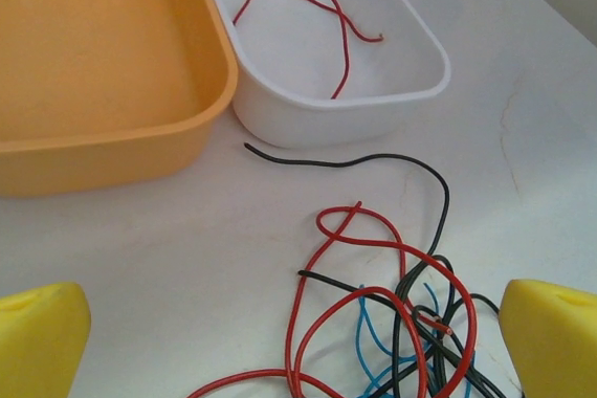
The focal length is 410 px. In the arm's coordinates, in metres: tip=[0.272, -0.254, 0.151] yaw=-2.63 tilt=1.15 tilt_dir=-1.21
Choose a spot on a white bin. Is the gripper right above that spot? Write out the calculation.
White bin: at (412, 97)
Going straight down, the gripper lands at: (209, 393)
Offset right in the picture ~ 0.104 m
Offset up in the picture ~ 0.161 m
Picture right, in the arm's axes = (cos(yaw), sin(yaw)) = (cos(-2.63), sin(-2.63)) = (-0.872, -0.490)
Picture up, in the arm's axes = (-sin(yaw), cos(yaw)) = (0.490, -0.872)
Move = offset right * picture right + offset up * picture up = 0.104 * (-0.872, -0.490) + 0.161 * (0.490, -0.872) = (-0.012, -0.191) m
Goal = tip + move = (0.272, -0.254) + (-0.012, -0.191) = (0.260, -0.445) m
Length of the move = sqrt((-0.012)**2 + (-0.191)**2) = 0.191 m
Lined up (within 0.02 m)? 0.191 >= 0.02, so no
